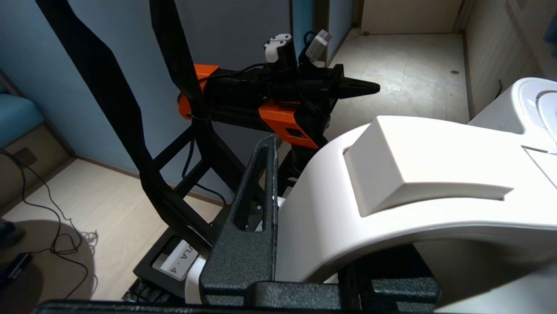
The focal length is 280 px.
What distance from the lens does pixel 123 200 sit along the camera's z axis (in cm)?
149.6

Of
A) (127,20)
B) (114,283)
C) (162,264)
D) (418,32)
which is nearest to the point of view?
(162,264)

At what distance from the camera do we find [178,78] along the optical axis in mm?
232

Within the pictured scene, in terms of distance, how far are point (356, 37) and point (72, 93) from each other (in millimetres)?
2637

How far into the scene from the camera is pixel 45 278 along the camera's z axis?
1.191 m

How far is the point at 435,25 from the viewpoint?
286.2 centimetres

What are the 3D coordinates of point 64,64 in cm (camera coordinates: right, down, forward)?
(-87.0, -36.3, 113.1)

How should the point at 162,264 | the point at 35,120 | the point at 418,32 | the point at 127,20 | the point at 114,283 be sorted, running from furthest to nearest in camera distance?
the point at 418,32 → the point at 35,120 → the point at 114,283 → the point at 127,20 → the point at 162,264

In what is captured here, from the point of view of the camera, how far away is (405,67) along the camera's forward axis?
2370 millimetres

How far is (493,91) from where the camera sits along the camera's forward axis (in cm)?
151.0

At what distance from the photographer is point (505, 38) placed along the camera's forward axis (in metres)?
1.520

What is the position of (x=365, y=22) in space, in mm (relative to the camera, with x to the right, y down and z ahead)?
(903, -1397, 2993)

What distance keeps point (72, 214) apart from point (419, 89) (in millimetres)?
2343

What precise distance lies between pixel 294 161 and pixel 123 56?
719 millimetres

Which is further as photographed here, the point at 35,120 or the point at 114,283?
the point at 35,120

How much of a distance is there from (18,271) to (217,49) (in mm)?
1304

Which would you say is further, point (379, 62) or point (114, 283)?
point (379, 62)

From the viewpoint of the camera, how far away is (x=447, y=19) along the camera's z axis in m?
2.806

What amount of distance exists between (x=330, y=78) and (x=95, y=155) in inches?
64.73

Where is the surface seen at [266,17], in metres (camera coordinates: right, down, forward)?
(-0.060, -0.566, 1.167)

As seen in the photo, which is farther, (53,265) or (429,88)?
(429,88)

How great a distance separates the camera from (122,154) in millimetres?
1489

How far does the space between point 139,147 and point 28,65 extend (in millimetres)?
1515
